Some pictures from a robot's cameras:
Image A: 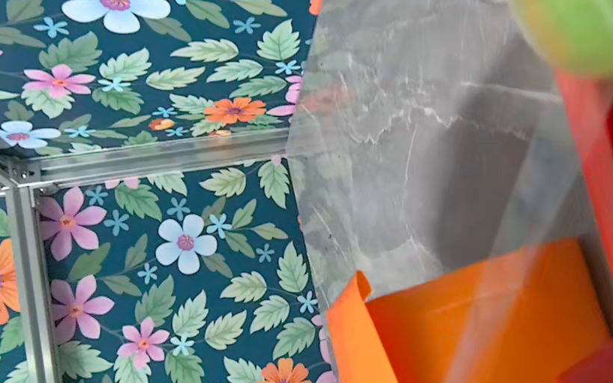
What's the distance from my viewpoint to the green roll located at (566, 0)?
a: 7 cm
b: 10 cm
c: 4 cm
a
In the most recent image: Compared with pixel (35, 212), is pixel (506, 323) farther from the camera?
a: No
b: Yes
a
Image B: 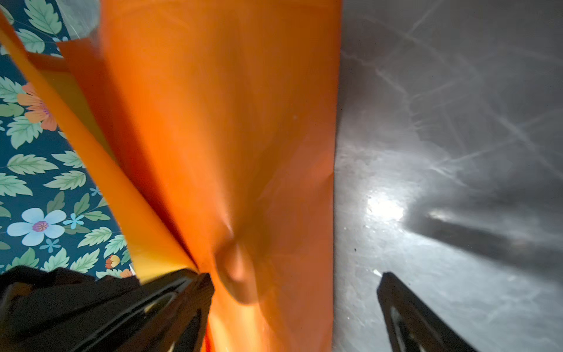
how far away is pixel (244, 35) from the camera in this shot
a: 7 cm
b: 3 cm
a
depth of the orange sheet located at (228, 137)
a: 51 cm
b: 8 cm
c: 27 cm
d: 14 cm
b
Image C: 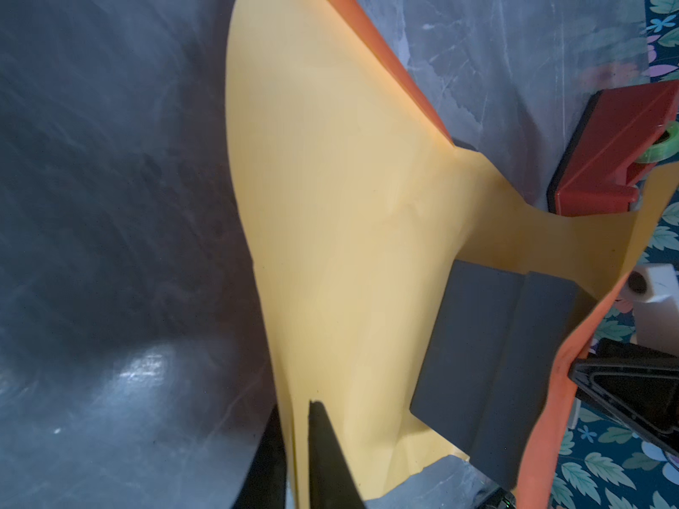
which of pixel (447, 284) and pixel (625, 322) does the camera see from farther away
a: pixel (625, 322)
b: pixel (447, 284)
a
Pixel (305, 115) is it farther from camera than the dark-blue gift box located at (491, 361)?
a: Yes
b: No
b
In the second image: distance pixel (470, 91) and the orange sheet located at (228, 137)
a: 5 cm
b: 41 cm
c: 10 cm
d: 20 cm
c
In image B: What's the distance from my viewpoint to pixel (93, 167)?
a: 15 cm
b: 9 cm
b
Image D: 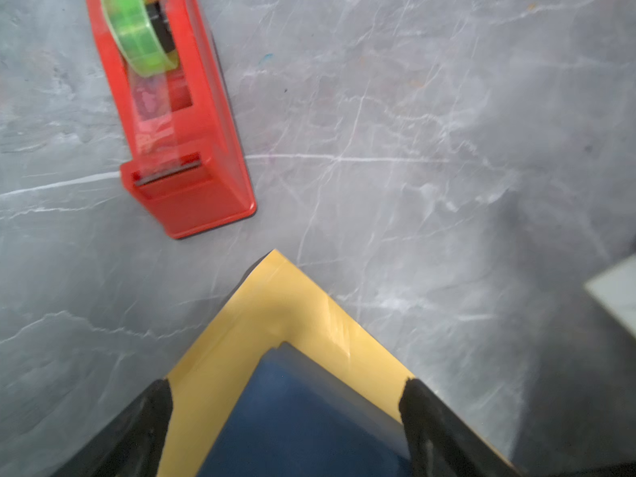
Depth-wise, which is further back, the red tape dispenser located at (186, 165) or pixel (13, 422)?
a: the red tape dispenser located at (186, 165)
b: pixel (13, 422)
b
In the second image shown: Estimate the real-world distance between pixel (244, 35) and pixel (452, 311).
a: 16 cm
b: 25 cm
a
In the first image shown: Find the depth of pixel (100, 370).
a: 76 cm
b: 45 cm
a
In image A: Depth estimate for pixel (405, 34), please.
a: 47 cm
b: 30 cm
b
